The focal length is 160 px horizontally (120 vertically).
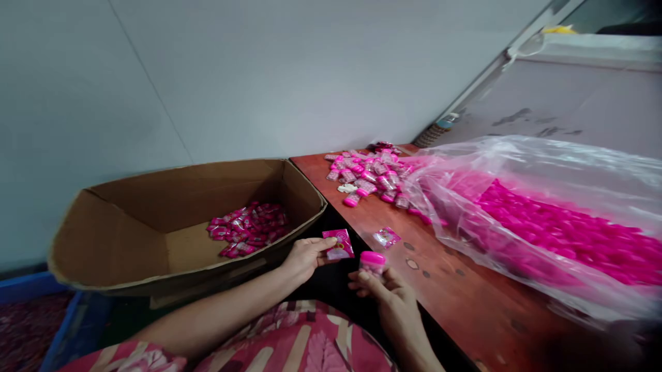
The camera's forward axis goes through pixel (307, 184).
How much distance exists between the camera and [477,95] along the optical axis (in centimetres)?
75.3

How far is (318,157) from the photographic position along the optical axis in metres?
0.67

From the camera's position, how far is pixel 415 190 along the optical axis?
0.49 m

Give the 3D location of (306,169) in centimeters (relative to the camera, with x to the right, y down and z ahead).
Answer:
(-0.4, -7.4, 59.3)

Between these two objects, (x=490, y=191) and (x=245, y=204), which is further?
(x=245, y=204)

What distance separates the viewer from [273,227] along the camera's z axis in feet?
2.47

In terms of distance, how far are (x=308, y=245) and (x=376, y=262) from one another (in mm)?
120

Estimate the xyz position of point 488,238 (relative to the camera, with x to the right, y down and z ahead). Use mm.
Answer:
(458, 180, 405)

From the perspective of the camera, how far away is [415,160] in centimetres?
57.1

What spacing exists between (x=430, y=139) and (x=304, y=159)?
0.80 m

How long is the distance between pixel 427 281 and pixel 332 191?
1.158ft

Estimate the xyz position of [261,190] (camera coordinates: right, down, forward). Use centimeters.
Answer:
(-21.6, 3.6, 75.8)

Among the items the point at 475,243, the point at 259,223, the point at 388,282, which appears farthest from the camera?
the point at 259,223

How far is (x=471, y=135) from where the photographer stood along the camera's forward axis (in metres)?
0.83

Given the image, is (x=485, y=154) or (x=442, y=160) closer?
(x=485, y=154)

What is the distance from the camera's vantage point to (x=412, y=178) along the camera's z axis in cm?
50.4

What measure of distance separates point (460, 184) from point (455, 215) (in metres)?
0.12

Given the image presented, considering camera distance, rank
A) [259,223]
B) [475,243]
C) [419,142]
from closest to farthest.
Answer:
[475,243] → [259,223] → [419,142]

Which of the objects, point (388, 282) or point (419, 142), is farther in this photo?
point (419, 142)

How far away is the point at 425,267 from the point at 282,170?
1.882 ft

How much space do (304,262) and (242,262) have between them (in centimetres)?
40.3

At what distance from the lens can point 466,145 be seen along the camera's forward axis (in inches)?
20.05

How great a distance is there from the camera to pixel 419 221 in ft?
1.58
